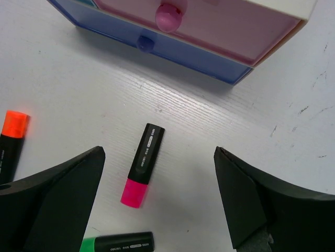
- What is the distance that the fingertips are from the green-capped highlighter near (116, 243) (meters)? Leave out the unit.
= 0.174
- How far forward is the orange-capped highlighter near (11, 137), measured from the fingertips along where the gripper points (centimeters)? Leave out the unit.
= 7.7
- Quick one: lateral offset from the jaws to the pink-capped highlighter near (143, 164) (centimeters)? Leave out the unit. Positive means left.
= 2.4
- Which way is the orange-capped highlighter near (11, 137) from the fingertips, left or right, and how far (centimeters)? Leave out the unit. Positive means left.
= 20.0
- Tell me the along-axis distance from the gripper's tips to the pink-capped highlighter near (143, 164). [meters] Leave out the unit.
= 0.043
